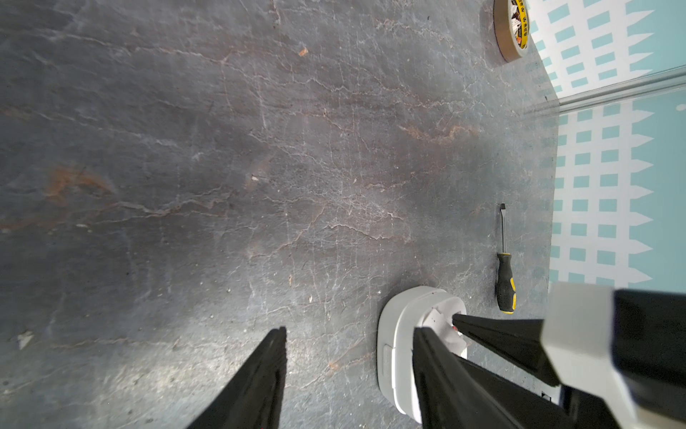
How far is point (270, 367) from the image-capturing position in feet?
0.276

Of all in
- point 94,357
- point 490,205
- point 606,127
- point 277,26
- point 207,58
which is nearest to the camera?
point 94,357

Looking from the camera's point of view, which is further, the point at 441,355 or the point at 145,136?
the point at 145,136

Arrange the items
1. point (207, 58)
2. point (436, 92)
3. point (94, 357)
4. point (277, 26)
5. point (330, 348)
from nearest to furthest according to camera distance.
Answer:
1. point (94, 357)
2. point (207, 58)
3. point (277, 26)
4. point (330, 348)
5. point (436, 92)

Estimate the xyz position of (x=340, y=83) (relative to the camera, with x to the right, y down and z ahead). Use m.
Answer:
(-0.004, -0.089, 0.183)

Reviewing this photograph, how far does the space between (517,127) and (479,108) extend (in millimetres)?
164

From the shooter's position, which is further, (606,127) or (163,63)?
(606,127)

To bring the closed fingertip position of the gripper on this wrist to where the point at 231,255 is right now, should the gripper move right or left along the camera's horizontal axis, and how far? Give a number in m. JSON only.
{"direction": "left", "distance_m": 0.065}

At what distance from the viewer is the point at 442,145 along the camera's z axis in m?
0.274

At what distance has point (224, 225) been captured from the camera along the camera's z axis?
13.4 centimetres

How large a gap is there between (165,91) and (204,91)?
0.017 m

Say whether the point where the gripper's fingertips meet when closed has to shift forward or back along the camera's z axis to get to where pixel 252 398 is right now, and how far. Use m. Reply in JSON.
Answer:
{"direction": "back", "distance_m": 0.025}

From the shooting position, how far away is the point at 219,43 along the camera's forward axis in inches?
5.21

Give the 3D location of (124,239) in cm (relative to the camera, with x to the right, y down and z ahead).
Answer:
(-10.1, 1.3, 10.9)

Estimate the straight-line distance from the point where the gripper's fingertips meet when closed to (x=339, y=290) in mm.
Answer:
89

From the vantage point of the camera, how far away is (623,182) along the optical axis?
58.3 cm

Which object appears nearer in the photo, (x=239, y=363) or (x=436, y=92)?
(x=239, y=363)

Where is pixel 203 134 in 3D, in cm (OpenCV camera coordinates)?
(-7.6, -3.7, 12.8)

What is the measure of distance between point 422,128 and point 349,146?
0.104 m

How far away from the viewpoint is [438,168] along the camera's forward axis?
0.888ft

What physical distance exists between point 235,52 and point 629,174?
87.1 centimetres

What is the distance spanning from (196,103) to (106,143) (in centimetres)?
4.2

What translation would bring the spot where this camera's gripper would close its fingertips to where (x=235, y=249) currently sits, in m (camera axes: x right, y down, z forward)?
(-0.064, -0.028, 0.043)

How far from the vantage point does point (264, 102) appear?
14.8 centimetres

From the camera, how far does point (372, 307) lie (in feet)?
0.677

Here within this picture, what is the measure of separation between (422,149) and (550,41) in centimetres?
56.1

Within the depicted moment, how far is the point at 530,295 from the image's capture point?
492 millimetres
